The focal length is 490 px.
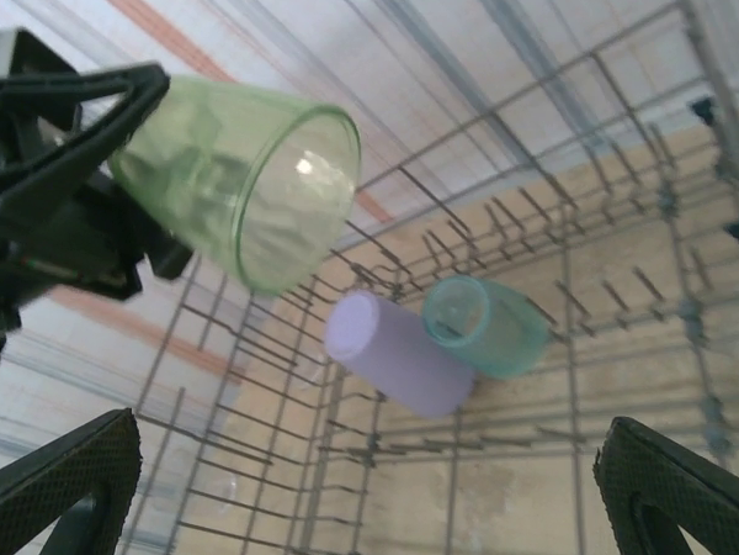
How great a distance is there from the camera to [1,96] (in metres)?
0.19

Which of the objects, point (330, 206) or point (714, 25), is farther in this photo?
point (714, 25)

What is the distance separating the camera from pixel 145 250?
0.857ft

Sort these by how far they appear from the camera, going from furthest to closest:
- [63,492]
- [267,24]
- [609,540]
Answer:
[267,24]
[609,540]
[63,492]

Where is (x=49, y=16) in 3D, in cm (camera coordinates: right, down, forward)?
(-42.6, -34.7, 63.6)

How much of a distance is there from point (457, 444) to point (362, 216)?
46.2 cm

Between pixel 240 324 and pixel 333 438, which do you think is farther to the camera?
pixel 240 324

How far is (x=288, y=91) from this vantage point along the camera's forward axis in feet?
2.09

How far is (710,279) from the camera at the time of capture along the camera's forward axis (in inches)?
14.88

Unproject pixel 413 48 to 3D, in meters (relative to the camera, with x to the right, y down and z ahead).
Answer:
(0.048, -0.251, 0.531)

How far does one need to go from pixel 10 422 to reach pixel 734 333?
2.820 ft

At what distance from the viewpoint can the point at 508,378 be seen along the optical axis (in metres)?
0.42

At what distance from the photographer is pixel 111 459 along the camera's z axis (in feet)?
0.28

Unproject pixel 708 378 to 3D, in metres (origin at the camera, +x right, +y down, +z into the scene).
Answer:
(0.242, 0.071, 0.345)

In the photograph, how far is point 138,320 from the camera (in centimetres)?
81.8

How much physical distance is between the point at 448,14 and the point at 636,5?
0.17m

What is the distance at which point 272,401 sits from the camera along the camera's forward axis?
2.486 feet

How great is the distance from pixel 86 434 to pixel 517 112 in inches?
22.60

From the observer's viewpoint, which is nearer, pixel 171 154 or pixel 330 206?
pixel 171 154

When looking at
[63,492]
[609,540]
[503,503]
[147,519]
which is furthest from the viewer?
[147,519]

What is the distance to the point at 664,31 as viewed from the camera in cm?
44.2

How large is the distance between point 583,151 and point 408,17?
256mm

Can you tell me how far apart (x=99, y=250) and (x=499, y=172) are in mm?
538
